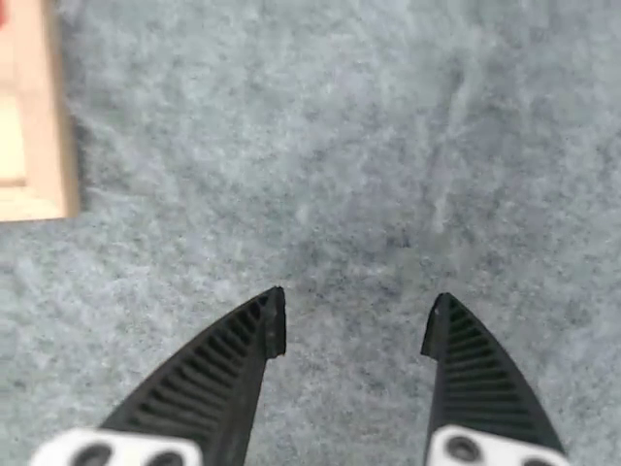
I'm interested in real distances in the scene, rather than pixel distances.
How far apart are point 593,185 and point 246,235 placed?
0.381ft

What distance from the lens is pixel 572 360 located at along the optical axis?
0.499 feet

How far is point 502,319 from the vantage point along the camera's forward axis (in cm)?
14.9

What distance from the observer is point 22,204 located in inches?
4.95

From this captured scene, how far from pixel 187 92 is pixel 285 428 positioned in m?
0.11

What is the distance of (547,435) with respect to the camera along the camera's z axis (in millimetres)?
79

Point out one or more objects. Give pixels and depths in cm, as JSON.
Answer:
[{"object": "tray", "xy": [38, 146], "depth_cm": 12.5}]

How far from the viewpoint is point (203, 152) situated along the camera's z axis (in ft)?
0.45

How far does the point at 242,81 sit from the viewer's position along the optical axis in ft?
0.45

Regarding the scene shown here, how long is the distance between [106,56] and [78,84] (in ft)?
0.04

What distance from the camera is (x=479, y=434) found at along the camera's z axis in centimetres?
7.5

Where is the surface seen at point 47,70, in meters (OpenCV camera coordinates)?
(-0.077, -0.046, 0.123)

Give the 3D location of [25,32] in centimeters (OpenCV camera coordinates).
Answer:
(-8.4, -5.7, 12.4)

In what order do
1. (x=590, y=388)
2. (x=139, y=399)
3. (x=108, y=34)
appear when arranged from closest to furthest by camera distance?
(x=139, y=399), (x=108, y=34), (x=590, y=388)

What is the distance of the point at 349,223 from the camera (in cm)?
14.1

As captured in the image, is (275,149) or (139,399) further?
(275,149)

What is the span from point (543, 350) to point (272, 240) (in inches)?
3.95

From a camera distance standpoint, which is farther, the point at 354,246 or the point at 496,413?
the point at 354,246
